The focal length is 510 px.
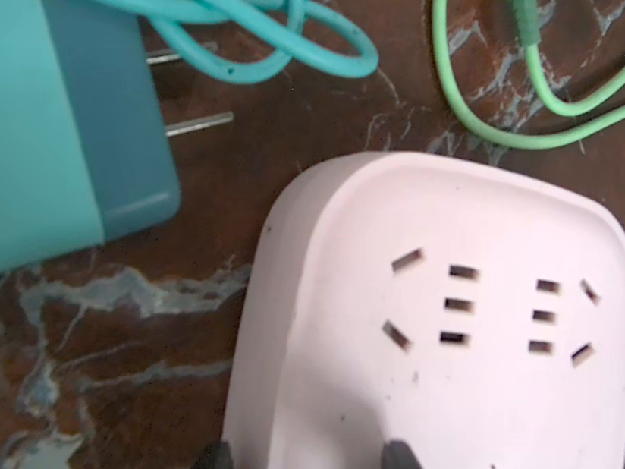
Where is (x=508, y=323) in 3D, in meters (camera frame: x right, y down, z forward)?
(0.042, 0.017, 0.113)

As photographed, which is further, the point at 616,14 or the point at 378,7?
the point at 616,14

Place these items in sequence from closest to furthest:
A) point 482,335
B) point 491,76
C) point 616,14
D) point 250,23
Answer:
point 250,23 < point 482,335 < point 491,76 < point 616,14

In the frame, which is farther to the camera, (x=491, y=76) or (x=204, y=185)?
(x=491, y=76)

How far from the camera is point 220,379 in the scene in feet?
0.388

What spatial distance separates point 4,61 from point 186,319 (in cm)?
6.1

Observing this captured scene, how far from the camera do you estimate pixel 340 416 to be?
0.318 feet

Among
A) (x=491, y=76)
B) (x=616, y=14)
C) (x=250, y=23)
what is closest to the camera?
(x=250, y=23)

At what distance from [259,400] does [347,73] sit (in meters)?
0.059

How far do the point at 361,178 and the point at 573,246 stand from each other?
0.058 metres

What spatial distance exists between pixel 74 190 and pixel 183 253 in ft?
0.123

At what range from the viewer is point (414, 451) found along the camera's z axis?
0.343ft

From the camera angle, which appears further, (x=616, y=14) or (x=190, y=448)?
(x=616, y=14)

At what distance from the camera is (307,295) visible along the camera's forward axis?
0.308 ft

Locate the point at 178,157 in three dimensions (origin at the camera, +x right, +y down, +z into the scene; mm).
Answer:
(-29, -16, 110)

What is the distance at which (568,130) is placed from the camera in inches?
6.22

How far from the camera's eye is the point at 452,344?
0.107m

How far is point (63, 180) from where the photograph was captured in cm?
7.6

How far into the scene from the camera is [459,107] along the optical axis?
0.138m

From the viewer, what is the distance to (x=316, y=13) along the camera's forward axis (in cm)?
11.0

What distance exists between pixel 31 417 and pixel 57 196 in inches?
1.93

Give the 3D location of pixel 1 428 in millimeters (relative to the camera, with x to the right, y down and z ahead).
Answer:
(-59, 34, 101)
